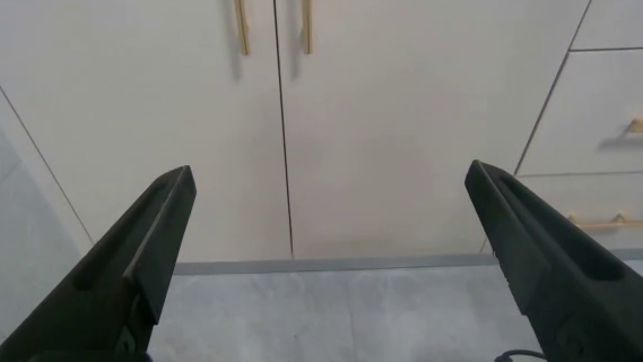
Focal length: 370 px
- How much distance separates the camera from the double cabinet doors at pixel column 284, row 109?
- about 546 millimetres
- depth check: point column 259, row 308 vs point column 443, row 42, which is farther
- point column 259, row 308
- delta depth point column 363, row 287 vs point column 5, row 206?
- about 305 millimetres
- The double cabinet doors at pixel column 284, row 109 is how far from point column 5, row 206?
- about 458 millimetres
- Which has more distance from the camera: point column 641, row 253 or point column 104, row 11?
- point column 641, row 253
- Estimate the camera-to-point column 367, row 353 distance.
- about 728 millimetres
